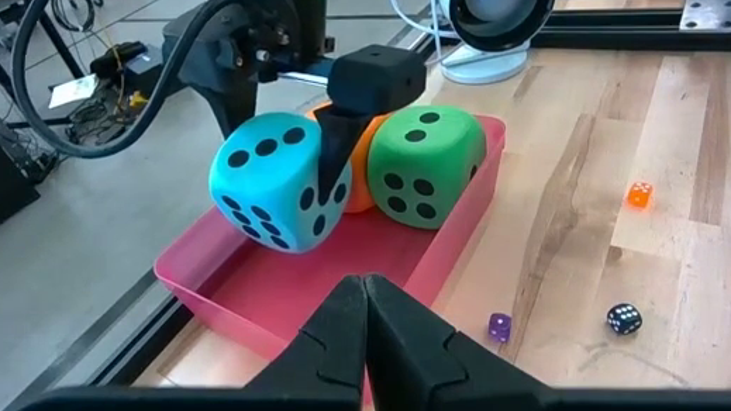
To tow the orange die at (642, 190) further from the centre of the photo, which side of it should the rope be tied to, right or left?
right
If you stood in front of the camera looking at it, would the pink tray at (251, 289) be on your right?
yes
